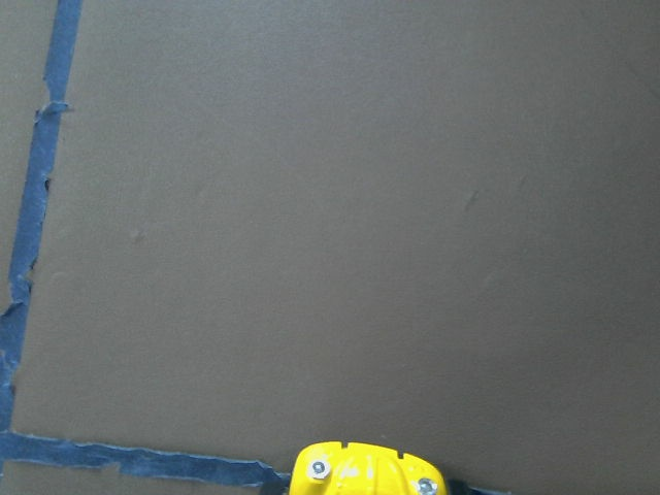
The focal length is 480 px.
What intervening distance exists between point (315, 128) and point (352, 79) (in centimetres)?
2.4

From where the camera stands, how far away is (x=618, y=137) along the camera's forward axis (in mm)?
183

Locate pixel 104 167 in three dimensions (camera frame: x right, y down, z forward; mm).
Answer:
(-86, -32, 183)

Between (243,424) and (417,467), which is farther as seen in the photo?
(243,424)

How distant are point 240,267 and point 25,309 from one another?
8.1cm

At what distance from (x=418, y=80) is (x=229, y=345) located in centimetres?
12.4

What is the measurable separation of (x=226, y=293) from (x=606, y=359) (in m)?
0.140

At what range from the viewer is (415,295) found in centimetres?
17.6

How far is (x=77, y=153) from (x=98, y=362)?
80 mm

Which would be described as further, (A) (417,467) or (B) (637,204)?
(B) (637,204)

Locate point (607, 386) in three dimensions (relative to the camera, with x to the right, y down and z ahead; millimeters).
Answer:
(99, 49, 171)

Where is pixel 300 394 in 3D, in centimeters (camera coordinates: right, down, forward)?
(-1.1, 5.2, 17.2)

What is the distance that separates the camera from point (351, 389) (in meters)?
0.172

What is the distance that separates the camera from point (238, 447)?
0.557 ft

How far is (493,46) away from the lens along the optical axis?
0.188 m

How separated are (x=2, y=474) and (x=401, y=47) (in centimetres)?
21.6

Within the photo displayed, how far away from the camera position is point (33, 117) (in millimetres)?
186

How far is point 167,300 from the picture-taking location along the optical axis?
0.579 ft

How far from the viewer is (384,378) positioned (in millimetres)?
172

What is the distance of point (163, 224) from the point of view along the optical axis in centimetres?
18.0
